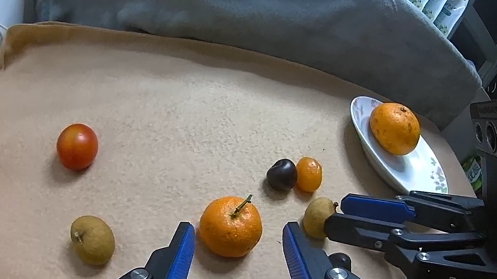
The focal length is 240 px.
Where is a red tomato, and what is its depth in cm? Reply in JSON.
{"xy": [78, 144], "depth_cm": 13.2}
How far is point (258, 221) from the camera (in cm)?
13.8
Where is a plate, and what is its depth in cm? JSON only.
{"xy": [418, 169], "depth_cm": 27.6}
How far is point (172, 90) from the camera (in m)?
0.219
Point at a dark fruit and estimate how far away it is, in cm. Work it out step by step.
Location: (282, 175)
Endpoints: (271, 187), (294, 164)
Size in the image = √((294 − 271)² + (187 − 164)²) = 33 px
Real size ≈ 2.5 cm
Distance = focal length × real size ÷ size in the image = 240 × 2.5 ÷ 33 = 18.2 cm
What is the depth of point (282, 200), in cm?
18.4
